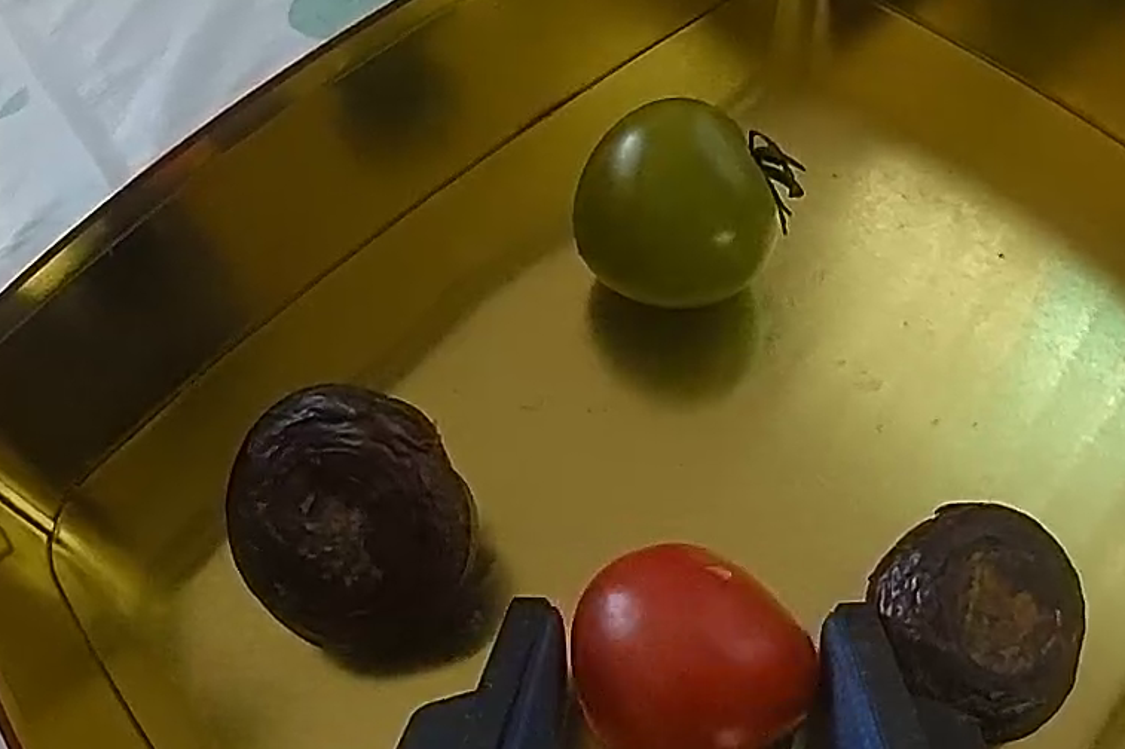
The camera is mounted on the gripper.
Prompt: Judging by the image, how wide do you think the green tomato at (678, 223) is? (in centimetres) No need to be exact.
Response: 3

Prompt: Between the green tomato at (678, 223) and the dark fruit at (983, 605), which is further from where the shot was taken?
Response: green tomato

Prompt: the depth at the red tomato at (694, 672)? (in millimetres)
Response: 101

